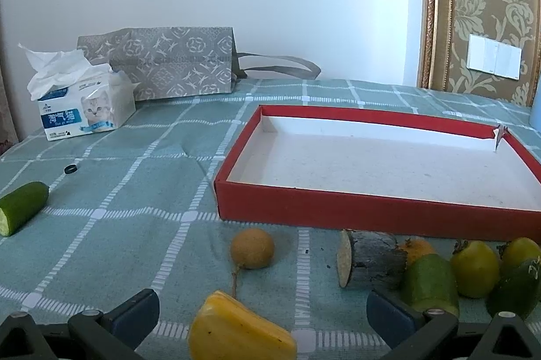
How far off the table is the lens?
It's 15.2 cm up.

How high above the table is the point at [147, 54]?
It's 8.8 cm up.

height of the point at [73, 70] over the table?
Its height is 9.8 cm.

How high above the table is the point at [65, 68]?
Its height is 10.6 cm.

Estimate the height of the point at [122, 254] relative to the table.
Its height is 0.0 cm.

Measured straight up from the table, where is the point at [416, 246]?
It's 2.4 cm up.

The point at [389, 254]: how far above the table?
It's 2.8 cm up.

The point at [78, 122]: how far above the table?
It's 2.1 cm up.

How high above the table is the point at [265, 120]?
It's 1.6 cm up.

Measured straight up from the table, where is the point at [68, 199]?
It's 0.0 cm up.

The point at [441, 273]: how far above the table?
Its height is 2.9 cm.

